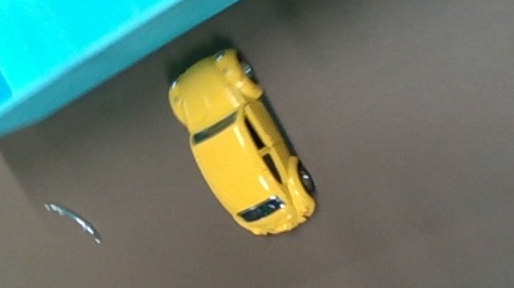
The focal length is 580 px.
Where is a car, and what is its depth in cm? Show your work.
Location: (250, 167)
Endpoints: (195, 63), (287, 231)
Size in the image = √((287 - 195)² + (231 - 63)²) = 192 px
Real size ≈ 10.8 cm
Distance from the camera = focal length · real size / size in the image = 580 · 10.8 / 192 = 32.6 cm
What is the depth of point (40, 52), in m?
0.362
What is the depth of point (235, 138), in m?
0.305
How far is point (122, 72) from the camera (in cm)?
35.0
